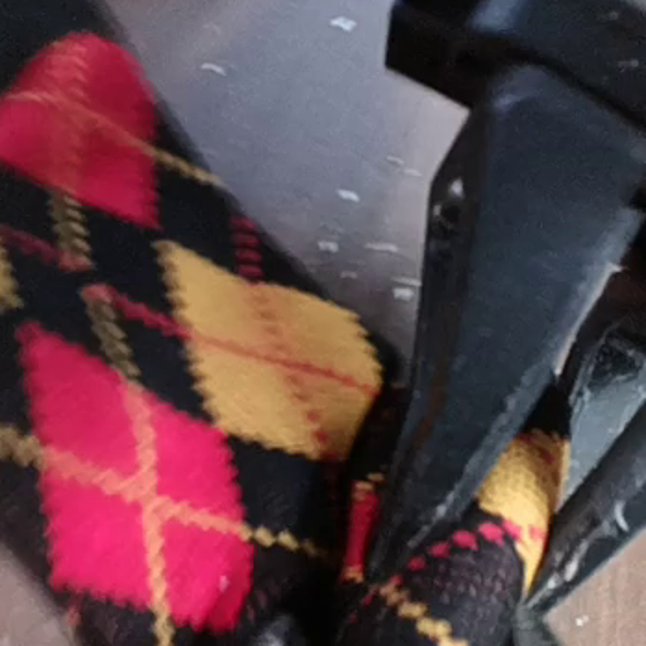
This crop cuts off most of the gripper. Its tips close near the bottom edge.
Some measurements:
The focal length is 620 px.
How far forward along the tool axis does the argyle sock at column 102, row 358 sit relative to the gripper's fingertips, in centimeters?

2.7

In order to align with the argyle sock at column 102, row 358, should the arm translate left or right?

left

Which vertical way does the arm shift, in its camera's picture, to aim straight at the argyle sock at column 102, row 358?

up

